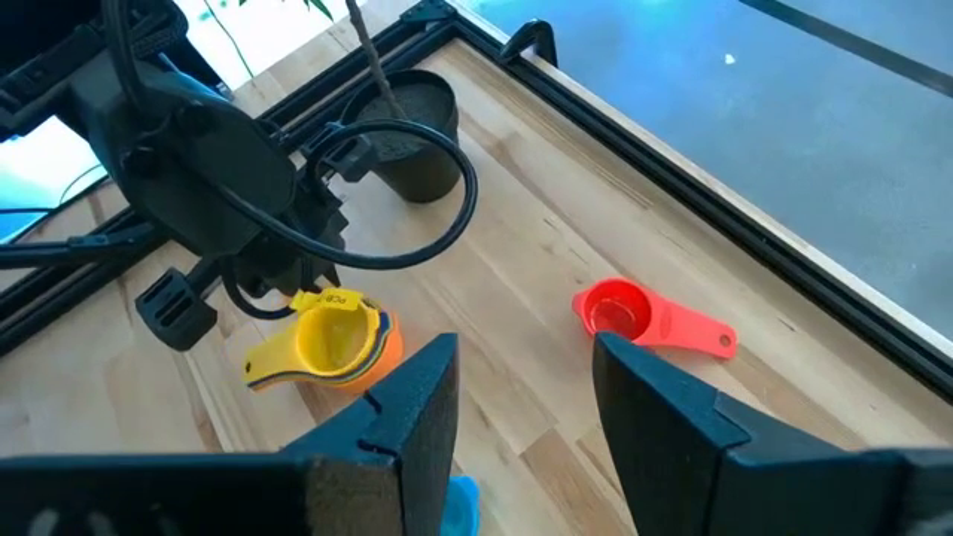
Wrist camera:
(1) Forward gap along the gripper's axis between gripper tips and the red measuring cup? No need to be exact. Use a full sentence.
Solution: The forward offset of the red measuring cup from the gripper's fingertips along the gripper's axis is 293 mm.
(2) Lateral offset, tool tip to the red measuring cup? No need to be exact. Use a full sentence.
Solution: The sideways correction needed to align the end effector with the red measuring cup is 108 mm right.
